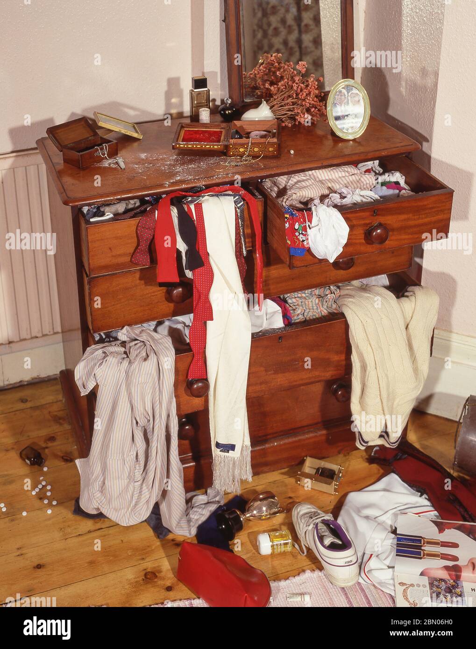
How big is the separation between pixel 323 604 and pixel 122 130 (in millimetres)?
1480

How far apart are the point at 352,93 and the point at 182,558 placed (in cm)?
146

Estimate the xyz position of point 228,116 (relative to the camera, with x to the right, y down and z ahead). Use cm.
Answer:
(-3, -66, 230)

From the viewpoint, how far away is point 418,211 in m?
2.04

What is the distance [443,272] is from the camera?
2.58 metres

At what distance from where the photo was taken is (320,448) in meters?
2.49

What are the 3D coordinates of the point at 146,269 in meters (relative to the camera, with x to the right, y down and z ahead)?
(-0.25, -0.15, 1.99)

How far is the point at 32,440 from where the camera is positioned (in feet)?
8.43

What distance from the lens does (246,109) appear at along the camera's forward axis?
7.69 feet

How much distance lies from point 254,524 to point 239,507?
0.26 feet

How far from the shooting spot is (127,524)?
210 cm

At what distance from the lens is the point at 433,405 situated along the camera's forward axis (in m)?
2.72

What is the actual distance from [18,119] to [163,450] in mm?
1174

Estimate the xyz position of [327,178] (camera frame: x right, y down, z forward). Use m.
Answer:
(0.27, -0.44, 2.16)

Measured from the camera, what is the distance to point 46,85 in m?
2.33

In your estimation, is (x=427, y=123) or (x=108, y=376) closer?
(x=108, y=376)

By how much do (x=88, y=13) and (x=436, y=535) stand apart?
191cm

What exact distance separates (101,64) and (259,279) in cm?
93

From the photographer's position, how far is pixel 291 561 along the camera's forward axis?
2.13 meters

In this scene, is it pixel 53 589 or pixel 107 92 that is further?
pixel 107 92
